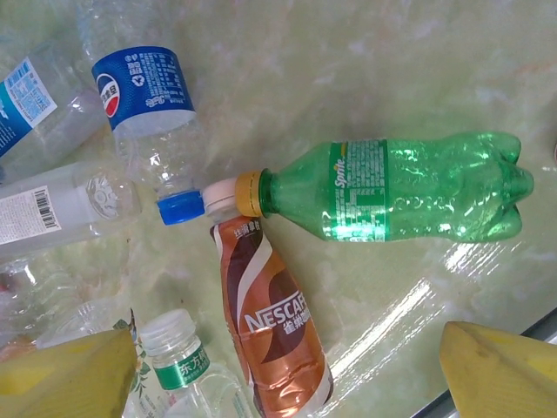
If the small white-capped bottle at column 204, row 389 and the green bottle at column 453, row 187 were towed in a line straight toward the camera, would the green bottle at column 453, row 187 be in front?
yes
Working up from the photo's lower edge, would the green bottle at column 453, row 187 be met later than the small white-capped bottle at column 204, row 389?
yes
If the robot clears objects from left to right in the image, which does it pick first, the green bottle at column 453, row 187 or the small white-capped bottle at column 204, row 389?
the small white-capped bottle
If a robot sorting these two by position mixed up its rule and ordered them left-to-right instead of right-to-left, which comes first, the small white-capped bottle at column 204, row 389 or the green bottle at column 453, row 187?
the small white-capped bottle
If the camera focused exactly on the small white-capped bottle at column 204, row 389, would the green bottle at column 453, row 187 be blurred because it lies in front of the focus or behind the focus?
in front of the focus
